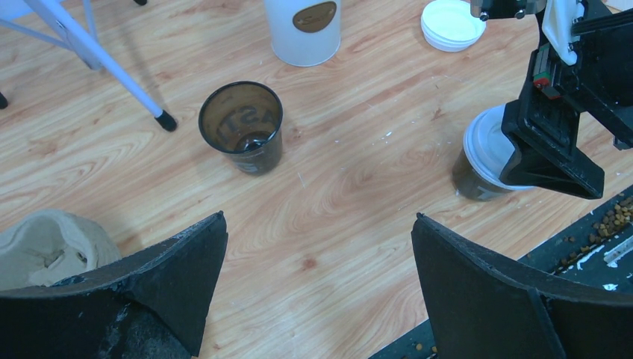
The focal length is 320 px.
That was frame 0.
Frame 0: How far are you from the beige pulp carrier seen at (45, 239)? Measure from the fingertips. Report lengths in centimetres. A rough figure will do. approximately 33 cm
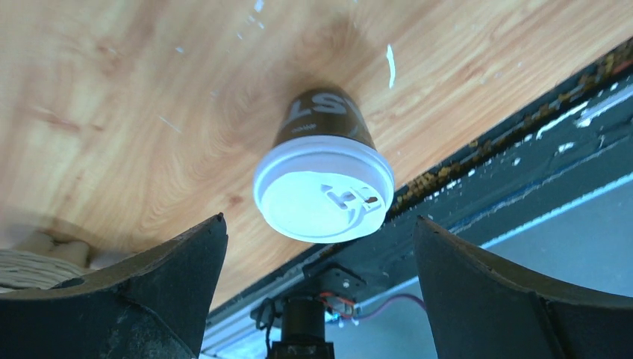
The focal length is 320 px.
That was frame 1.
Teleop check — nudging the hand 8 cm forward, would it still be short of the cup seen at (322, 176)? no
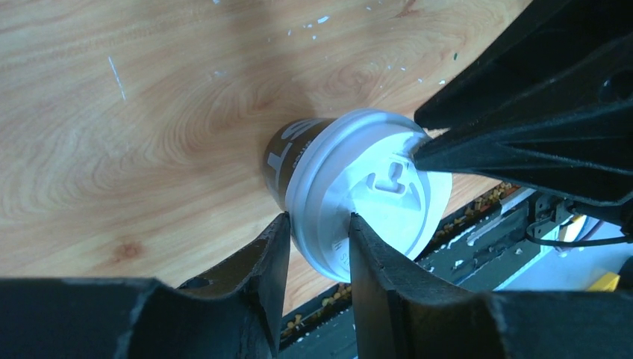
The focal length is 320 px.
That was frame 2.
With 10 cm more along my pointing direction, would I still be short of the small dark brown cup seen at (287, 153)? no
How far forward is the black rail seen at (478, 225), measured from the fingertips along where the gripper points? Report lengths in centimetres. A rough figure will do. approximately 12 cm
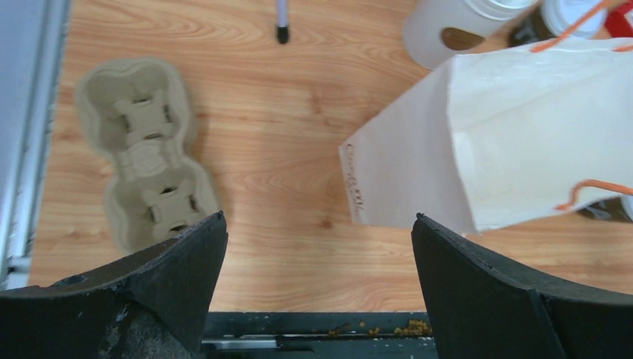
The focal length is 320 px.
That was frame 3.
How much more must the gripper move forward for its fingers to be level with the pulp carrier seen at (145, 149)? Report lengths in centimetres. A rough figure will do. approximately 15 cm
